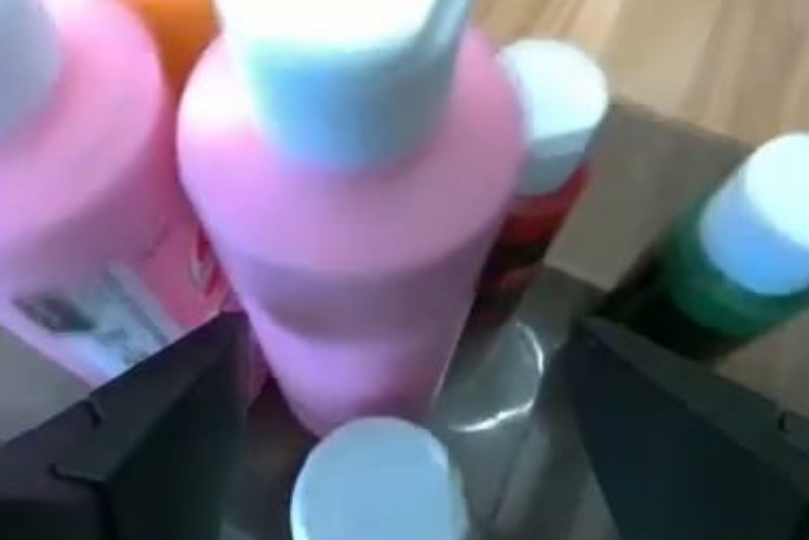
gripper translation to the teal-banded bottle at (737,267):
Right by 7 cm, then up by 0 cm, then forward by 4 cm.
